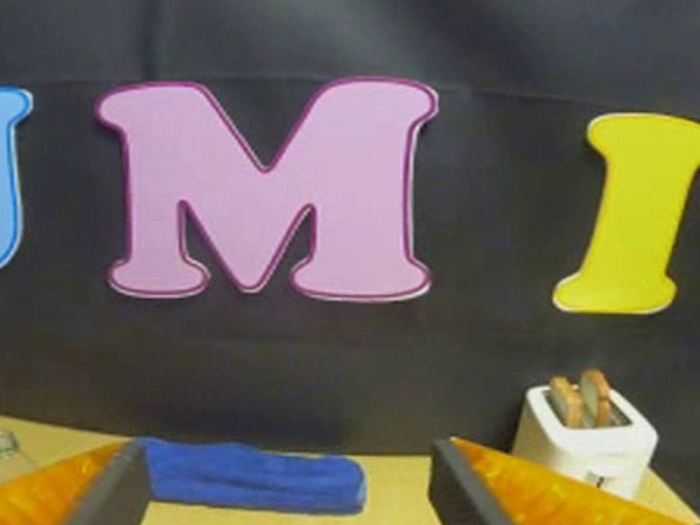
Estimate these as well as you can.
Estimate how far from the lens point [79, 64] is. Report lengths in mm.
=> 515
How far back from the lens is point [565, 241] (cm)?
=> 58.4
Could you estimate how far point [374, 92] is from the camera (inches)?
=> 20.9
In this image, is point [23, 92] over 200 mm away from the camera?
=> yes
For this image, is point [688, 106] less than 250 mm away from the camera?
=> no
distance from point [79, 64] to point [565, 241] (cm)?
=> 61.1
